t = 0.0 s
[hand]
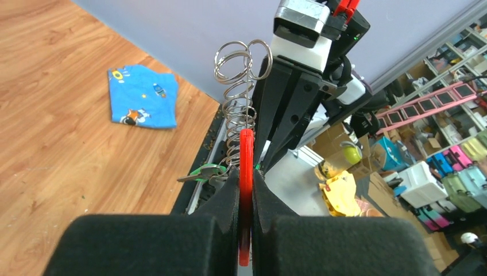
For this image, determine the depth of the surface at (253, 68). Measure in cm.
78.0 centimeters
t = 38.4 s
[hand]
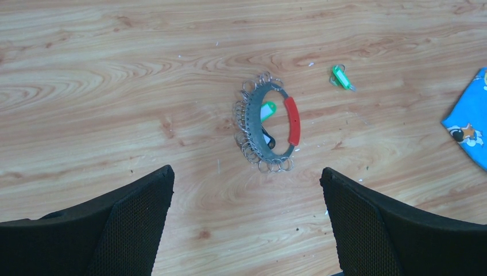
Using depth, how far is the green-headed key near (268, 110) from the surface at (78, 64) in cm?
29.5 centimeters
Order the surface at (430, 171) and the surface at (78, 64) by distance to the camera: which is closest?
the surface at (78, 64)
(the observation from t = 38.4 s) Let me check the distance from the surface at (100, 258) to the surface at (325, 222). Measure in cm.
38.6 centimeters
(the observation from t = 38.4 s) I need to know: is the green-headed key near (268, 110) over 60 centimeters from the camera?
no
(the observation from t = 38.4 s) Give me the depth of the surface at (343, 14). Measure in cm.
45.4 centimeters
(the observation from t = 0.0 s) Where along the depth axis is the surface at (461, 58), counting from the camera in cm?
365.4 centimeters
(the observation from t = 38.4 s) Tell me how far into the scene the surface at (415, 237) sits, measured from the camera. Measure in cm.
6.5 centimeters
